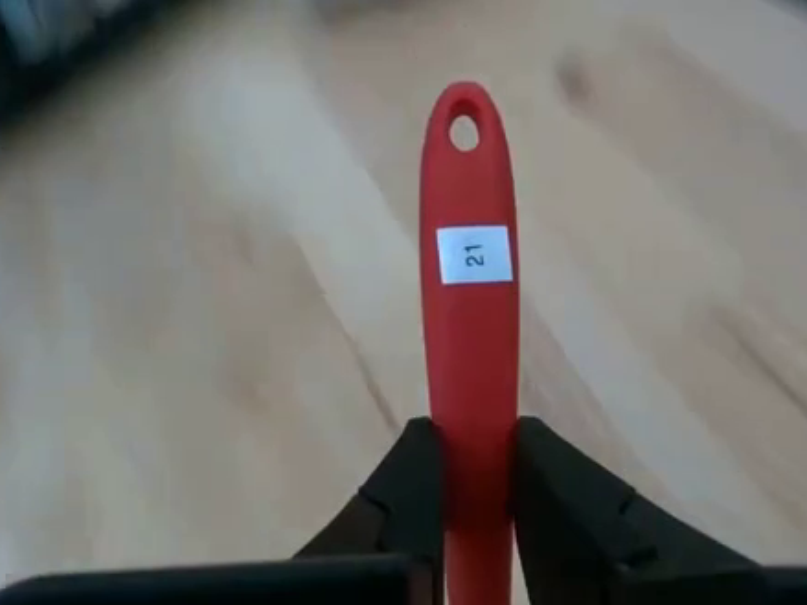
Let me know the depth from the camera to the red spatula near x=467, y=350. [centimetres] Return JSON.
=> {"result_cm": 10.3}
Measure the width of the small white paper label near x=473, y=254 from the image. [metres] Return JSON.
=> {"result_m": 0.013}
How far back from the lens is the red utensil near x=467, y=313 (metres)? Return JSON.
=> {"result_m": 0.103}
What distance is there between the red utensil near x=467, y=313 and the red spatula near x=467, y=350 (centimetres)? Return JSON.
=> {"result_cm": 0.6}
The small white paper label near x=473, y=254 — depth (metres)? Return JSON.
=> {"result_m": 0.104}
